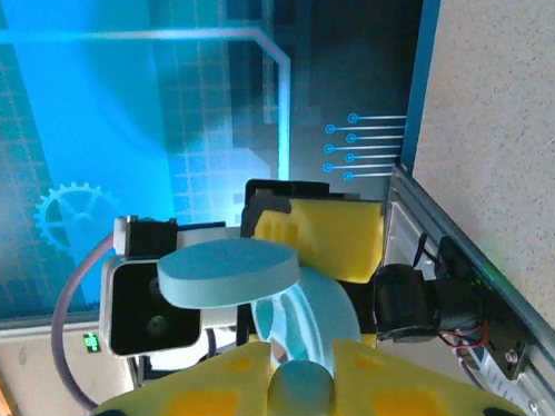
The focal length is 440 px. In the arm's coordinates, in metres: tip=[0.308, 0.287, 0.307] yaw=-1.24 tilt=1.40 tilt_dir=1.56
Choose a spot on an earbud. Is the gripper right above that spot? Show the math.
Earbud: pixel (304, 407)
Spot straight below the gripper: (301, 361)
Error right in the picture ~ 0.008 m
Error up in the picture ~ -0.005 m
Picture right, in the arm's axes = (cos(yaw), sin(yaw)) = (cos(-1.24), sin(-1.24)) = (0.325, -0.946)
Picture up, in the arm's axes = (-sin(yaw), cos(yaw)) = (0.946, 0.325)
Move = error right * picture right + error up * picture up = 0.008 * (0.325, -0.946) + (-0.005) * (0.946, 0.325) = (-0.002, -0.009) m
Goal = tip + move = (0.308, 0.287) + (-0.002, -0.009) = (0.306, 0.278) m
Length of the move = sqrt((-0.002)**2 + (-0.009)**2) = 0.009 m
Lined up (within 0.02 m)? 0.009 < 0.02, so yes
